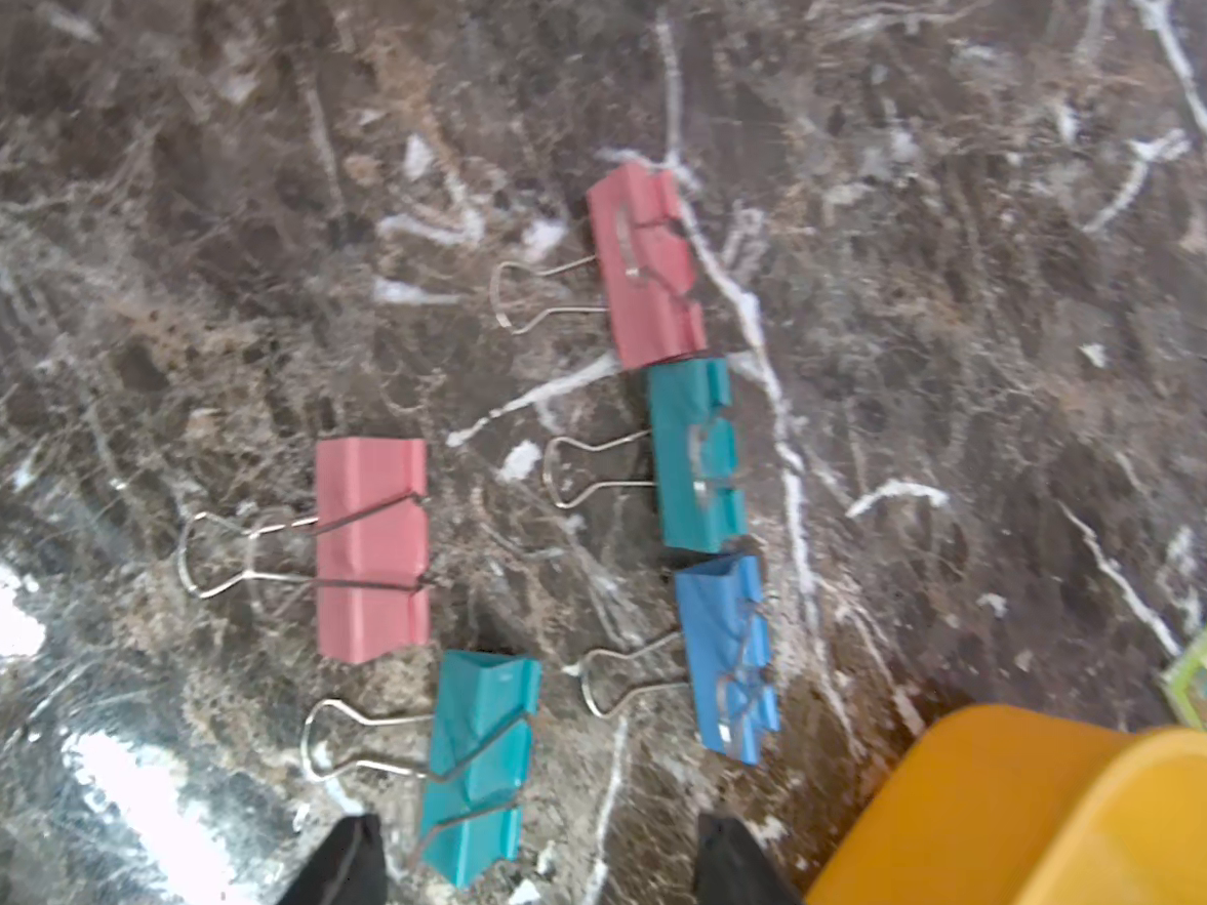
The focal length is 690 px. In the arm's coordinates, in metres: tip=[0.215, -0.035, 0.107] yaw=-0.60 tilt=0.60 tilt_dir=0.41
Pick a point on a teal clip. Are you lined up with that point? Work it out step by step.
Teal clip: at (490, 689)
Where the gripper would land if lowered vertically: (418, 674)
Offset right in the picture ≈ 0.015 m
Offset up in the picture ≈ -0.001 m
Picture right, in the arm's axes = (cos(yaw), sin(yaw)) = (cos(-0.60), sin(-0.60)) = (0.825, -0.565)
Picture up, in the arm's axes = (-sin(yaw), cos(yaw)) = (0.565, 0.825)
Move = offset right × picture right + offset up × picture up = 0.015 × (0.825, -0.565) + (-0.001) × (0.565, 0.825) = (0.012, -0.009) m
Goal = tip + move = (0.215, -0.035) + (0.012, -0.009) = (0.227, -0.044) m
Length of the move = √(0.012² + (-0.009)²) = 0.015 m
Lined up (within 0.02 m)? 0.015 < 0.02, so yes
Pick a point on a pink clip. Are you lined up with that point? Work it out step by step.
Pink clip: at (634, 202)
Where the gripper would land if lowered vertically: (418, 674)
Offset right in the picture ≈ 0.054 m
Offset up in the picture ≈ 0.118 m
Picture right, in the arm's axes = (cos(yaw), sin(yaw)) = (cos(-0.60), sin(-0.60)) = (0.825, -0.565)
Picture up, in the arm's axes = (-sin(yaw), cos(yaw)) = (0.565, 0.825)
Move = offset right × picture right + offset up × picture up = 0.054 × (0.825, -0.565) + 0.118 × (0.565, 0.825) = (0.111, 0.067) m
Goal = tip + move = (0.215, -0.035) + (0.111, 0.067) = (0.326, 0.032) m
Length of the move = √(0.111² + 0.067²) = 0.130 m
Lined up (within 0.02 m)? 0.130 ≥ 0.02, so no
